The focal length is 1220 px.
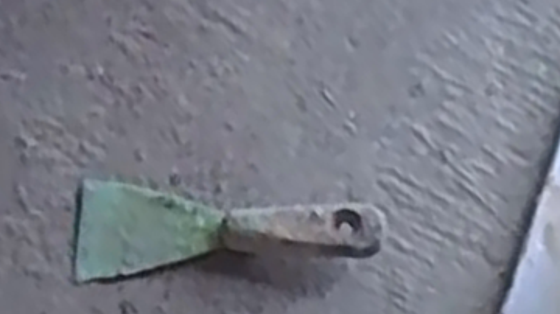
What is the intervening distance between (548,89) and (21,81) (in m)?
0.302

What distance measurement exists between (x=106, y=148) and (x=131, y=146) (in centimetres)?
1.4

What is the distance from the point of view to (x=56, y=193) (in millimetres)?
653

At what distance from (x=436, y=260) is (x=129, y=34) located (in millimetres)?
218

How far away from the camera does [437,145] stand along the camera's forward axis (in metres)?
0.685

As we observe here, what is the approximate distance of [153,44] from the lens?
27.64 inches

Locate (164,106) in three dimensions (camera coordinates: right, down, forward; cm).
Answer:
(-6.5, -2.8, 68.3)

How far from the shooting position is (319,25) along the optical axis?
71.7 centimetres

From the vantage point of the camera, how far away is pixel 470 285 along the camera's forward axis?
65.1 cm

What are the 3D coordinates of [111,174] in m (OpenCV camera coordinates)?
(-0.092, 0.010, 0.659)

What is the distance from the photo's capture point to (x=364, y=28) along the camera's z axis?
2.356 ft

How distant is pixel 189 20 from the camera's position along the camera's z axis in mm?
711

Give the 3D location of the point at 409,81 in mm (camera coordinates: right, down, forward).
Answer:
(74, -43, 702)

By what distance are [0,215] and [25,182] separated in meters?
0.023

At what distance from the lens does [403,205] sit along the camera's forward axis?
0.668 meters

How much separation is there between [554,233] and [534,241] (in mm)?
12

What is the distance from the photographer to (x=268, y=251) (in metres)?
0.647

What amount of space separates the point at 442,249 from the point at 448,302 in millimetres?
30
